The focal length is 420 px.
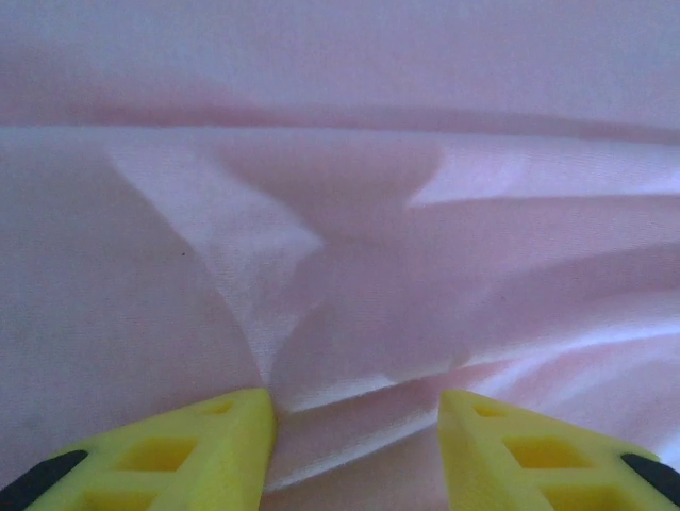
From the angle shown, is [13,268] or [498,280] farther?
[498,280]

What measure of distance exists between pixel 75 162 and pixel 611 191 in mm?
130

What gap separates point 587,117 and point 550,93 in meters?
0.01

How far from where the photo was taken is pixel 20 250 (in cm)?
8.1

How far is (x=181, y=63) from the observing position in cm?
8.7

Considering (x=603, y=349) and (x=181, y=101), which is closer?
(x=181, y=101)

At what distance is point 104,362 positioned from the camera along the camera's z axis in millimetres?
83

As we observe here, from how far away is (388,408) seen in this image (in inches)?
3.74

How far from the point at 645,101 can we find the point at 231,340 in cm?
12.9

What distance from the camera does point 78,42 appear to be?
83 millimetres

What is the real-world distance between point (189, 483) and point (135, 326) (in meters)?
0.04

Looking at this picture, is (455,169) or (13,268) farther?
(455,169)

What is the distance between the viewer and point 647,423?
11.2 centimetres

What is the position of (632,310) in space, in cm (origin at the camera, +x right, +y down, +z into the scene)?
(7.9, 1.5, 11.0)

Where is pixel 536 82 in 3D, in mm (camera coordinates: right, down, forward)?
(52, -45, 108)

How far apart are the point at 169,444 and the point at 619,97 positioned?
13.9cm

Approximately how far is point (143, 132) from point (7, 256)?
35 millimetres

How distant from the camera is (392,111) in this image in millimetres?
98

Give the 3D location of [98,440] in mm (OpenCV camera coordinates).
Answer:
(-39, 30, 68)

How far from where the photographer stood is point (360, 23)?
0.10m

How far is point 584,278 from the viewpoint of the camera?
0.11 m
